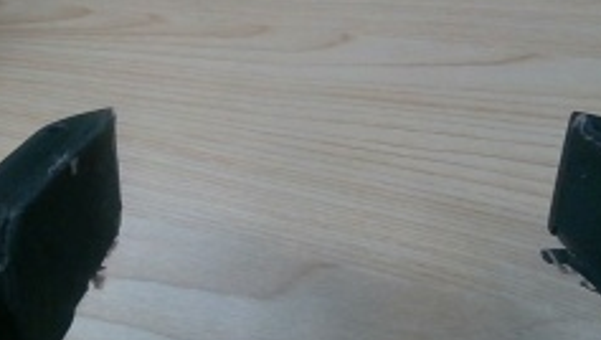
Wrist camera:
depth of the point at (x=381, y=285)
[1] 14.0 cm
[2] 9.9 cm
1

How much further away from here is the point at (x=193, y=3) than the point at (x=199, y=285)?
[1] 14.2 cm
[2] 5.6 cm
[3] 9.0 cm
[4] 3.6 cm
3

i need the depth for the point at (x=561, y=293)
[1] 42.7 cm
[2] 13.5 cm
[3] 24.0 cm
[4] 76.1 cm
2

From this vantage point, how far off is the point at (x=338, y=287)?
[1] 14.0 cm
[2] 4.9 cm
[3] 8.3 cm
1

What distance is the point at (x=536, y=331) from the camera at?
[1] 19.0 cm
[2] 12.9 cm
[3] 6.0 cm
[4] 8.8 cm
2

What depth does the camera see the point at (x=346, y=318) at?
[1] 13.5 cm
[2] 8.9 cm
1

